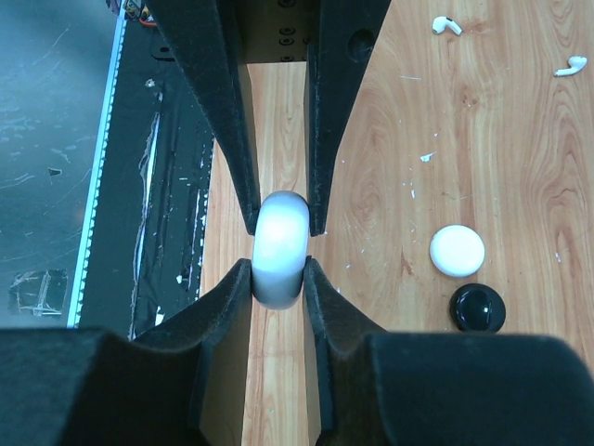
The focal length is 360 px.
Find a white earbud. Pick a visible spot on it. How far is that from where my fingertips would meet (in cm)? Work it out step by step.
Where the fingertips would meet: pixel (278, 268), depth ≈ 14.9 cm
White earbud: pixel (442, 22), depth ≈ 39.7 cm
Ahead = object depth − fingertip depth = 39.7 − 14.9 = 24.8 cm
Right of the fingertips ≈ 17.1 cm
Down from the fingertips ≈ -23.9 cm
Straight-line distance = √(ahead² + right² + down²) = √(24.8² + 17.1² + (-23.9)²) = 38.5 cm
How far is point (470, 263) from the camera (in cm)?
33.3
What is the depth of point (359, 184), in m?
0.37
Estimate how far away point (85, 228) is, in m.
0.37
